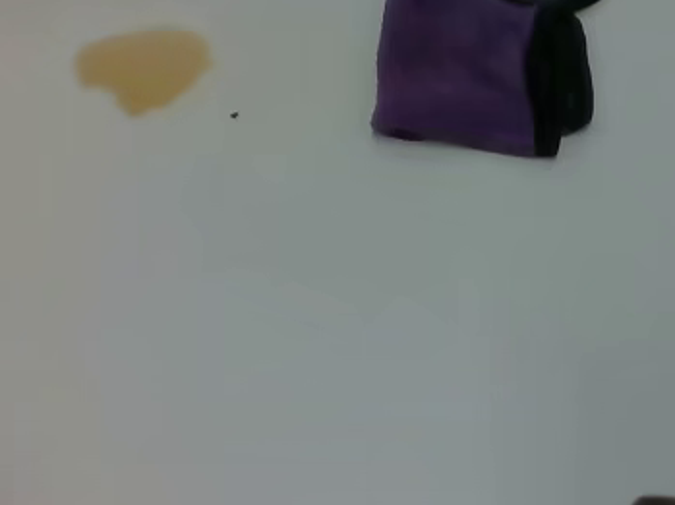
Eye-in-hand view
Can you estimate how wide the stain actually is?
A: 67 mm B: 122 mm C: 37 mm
A: 67 mm
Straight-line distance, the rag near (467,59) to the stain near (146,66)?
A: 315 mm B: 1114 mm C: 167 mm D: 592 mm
C: 167 mm
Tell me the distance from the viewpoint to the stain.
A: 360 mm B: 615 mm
B: 615 mm
